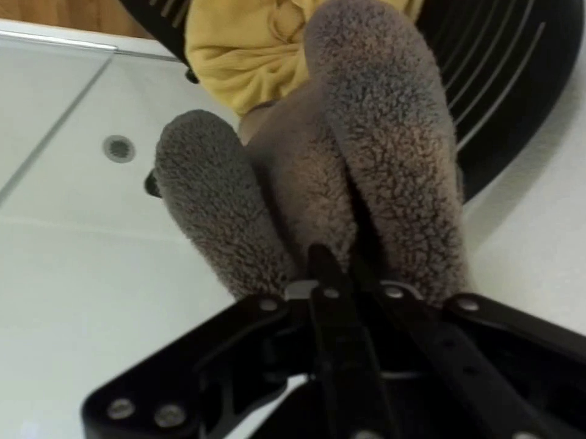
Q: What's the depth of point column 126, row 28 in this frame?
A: 1.28 m
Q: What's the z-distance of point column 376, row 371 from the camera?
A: 0.09 m
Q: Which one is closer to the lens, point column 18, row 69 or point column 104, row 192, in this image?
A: point column 18, row 69
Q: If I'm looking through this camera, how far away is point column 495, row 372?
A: 0.09 m
